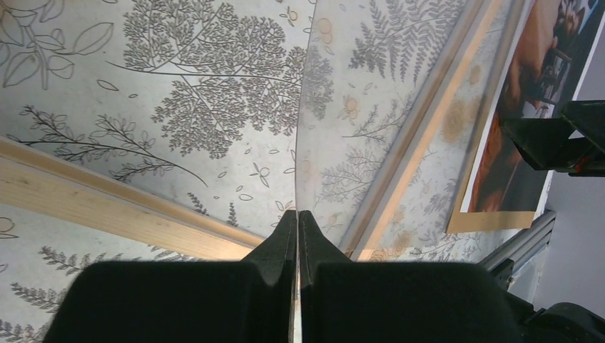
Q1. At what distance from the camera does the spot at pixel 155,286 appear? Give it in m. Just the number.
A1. 0.032

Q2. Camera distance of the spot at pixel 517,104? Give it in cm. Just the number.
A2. 40.0

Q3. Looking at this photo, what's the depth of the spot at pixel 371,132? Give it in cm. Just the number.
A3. 25.6

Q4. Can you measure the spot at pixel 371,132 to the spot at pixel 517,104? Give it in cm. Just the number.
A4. 27.4

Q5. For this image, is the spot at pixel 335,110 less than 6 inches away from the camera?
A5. no

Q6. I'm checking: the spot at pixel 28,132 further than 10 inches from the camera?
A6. no

